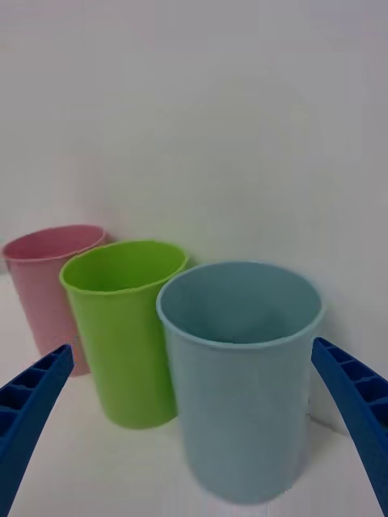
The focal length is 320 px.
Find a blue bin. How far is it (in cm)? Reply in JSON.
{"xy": [238, 356], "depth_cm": 25.2}
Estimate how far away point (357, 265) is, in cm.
32.5
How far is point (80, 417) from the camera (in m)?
0.47
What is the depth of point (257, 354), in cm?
25.0
